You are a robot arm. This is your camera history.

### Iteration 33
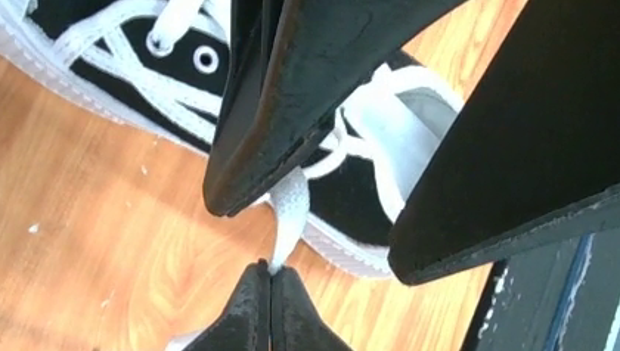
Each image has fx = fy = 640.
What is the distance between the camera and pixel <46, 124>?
Roughly 23.0 cm

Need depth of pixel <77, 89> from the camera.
Roughly 20.8 cm

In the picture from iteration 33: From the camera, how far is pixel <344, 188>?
Roughly 22.3 cm

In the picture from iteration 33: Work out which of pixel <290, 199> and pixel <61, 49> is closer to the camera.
Pixel <290, 199>


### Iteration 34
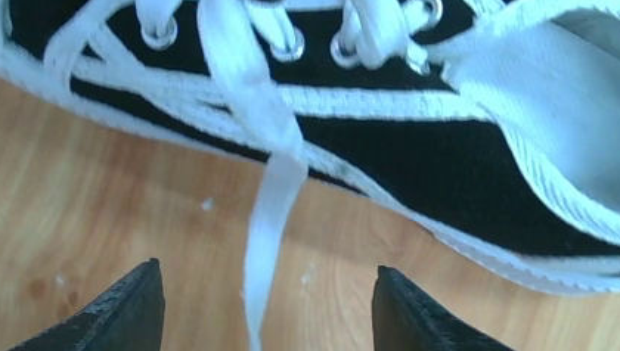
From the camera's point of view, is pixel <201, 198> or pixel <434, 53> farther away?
Pixel <201, 198>

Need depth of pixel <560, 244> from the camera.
Roughly 15.2 cm


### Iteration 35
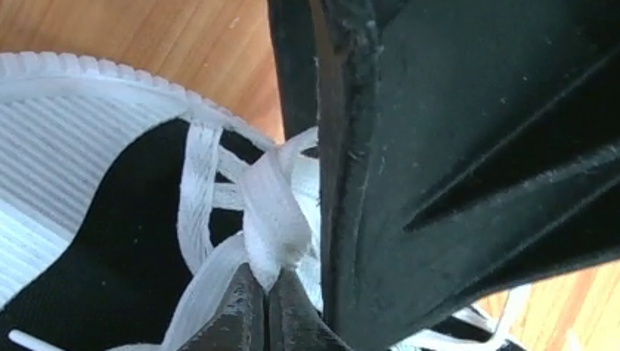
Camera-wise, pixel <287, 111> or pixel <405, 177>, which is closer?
Pixel <405, 177>

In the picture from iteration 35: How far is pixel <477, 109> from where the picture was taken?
Roughly 8.3 cm

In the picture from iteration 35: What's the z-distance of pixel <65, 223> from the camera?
Roughly 13.5 cm

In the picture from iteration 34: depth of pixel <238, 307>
Roughly 20.3 cm

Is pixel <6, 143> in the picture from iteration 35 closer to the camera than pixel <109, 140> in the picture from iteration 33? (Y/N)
Y

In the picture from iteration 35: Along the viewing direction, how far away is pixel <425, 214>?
Roughly 9.4 cm

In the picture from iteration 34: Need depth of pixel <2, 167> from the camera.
Roughly 18.9 cm

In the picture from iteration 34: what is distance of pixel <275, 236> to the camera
Roughly 20.4 cm

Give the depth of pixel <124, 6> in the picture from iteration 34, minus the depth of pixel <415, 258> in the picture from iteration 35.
5.0 cm

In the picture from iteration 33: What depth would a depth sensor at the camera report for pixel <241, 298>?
Roughly 11.8 cm

